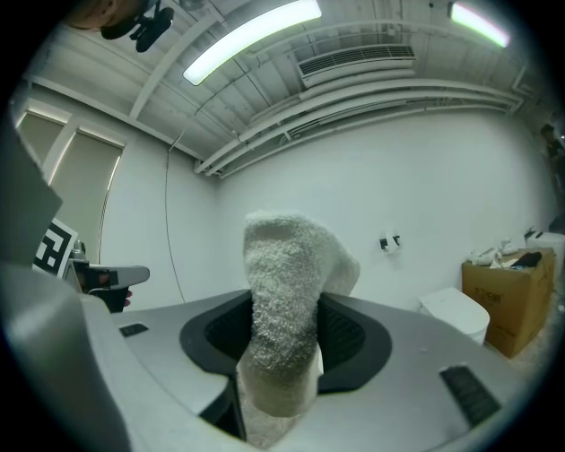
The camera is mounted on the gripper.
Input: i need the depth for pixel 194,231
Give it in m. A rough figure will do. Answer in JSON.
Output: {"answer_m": 1.8}
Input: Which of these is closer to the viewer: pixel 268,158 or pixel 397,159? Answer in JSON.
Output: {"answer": "pixel 397,159"}
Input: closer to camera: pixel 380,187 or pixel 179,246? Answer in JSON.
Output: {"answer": "pixel 380,187"}
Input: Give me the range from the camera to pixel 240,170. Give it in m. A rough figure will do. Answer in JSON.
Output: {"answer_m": 2.2}
